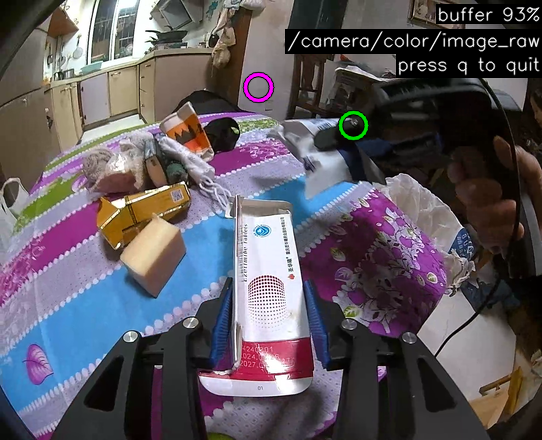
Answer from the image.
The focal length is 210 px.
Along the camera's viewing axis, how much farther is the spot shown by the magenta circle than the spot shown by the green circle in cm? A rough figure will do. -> Just about 121 cm.
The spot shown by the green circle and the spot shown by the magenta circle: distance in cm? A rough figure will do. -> My estimate is 160 cm.
